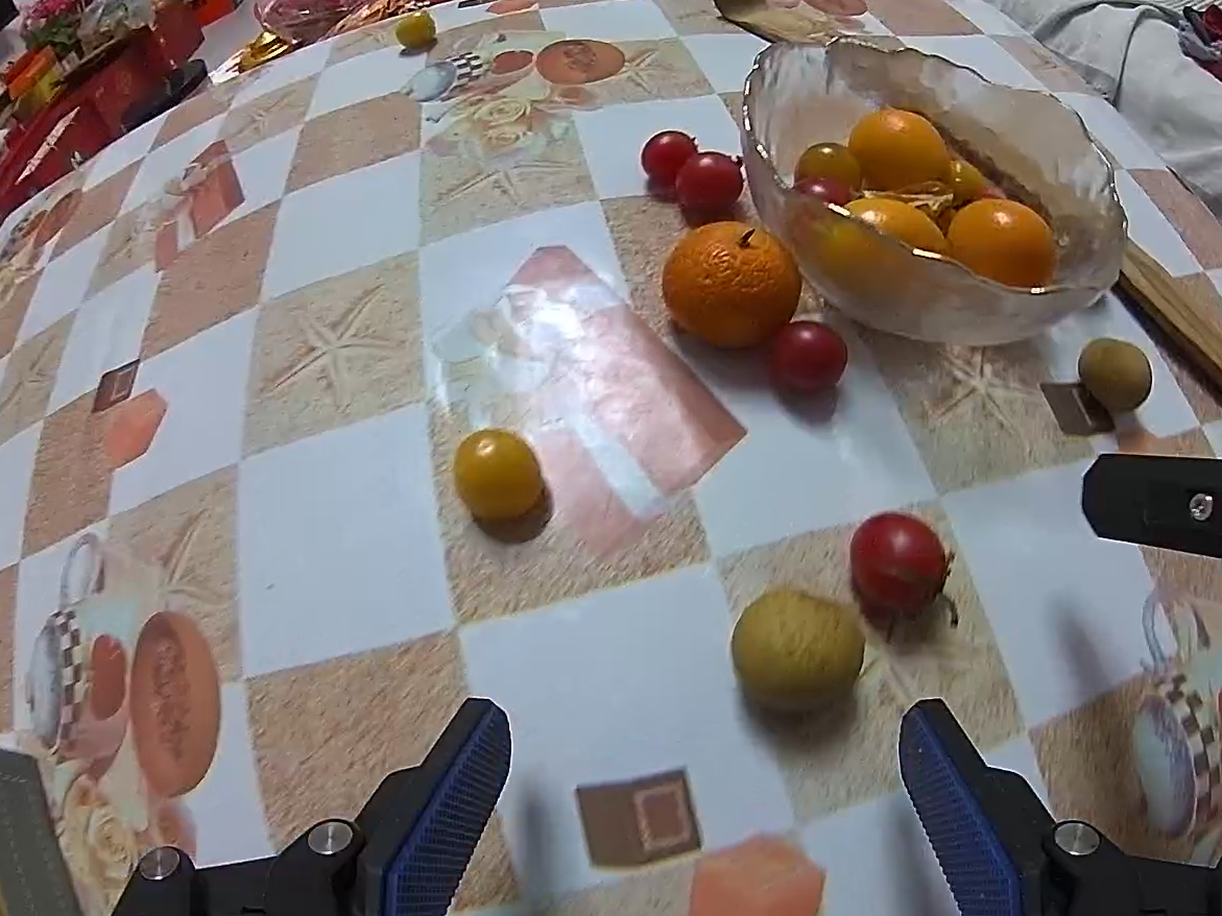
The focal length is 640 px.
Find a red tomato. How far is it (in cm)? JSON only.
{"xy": [899, 561], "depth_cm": 13.9}
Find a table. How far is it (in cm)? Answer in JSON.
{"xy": [333, 556], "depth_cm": 14.9}
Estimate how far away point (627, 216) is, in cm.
19.6
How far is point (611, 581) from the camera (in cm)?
15.1
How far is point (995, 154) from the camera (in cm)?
19.8
